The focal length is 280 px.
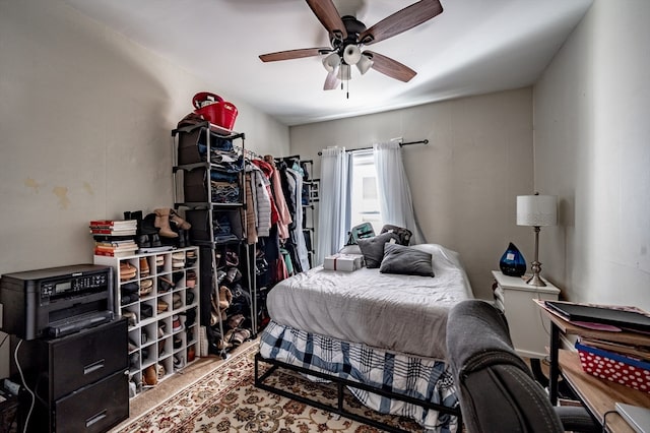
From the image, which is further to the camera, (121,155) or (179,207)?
(179,207)

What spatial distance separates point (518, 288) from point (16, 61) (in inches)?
153

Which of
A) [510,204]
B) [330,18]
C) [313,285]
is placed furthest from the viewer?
[510,204]

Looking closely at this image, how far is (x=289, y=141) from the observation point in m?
4.49

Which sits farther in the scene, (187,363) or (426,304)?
(187,363)

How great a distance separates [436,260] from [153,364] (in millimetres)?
2632

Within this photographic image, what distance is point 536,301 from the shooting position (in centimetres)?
127

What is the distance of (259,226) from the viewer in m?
2.88

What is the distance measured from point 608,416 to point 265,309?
2.89 m

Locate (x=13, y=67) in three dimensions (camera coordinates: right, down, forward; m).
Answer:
(-1.85, -0.89, 1.65)

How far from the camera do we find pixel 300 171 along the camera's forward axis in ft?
12.4

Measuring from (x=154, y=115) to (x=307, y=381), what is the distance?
2.58 m

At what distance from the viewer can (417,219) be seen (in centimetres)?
360

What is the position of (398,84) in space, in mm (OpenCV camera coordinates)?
(811, -1449, 3043)

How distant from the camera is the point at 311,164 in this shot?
4273 millimetres

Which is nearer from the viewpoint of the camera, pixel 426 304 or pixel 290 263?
pixel 426 304

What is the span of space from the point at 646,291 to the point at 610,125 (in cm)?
100

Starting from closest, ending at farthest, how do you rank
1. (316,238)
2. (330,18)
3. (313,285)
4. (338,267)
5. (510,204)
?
(330,18), (313,285), (338,267), (510,204), (316,238)

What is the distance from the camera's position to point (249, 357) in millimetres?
2475

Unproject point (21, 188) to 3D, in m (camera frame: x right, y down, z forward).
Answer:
(-1.84, -0.17, 1.67)

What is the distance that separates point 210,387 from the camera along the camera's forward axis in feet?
6.69

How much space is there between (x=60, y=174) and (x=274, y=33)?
1816 millimetres

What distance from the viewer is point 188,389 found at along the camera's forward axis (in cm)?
202
